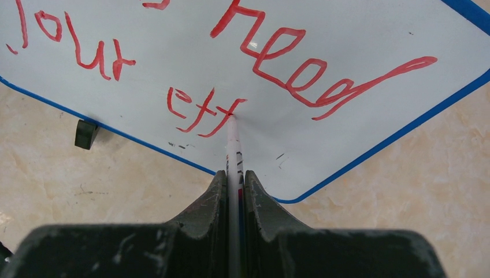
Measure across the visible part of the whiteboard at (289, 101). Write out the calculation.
Real size ≈ 31.4 cm
Endpoints: (42, 101), (456, 101)
Size in the image = 456 − 42 = 414 px
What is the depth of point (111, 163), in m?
0.259
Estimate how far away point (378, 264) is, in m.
0.030
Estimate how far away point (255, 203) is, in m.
0.089
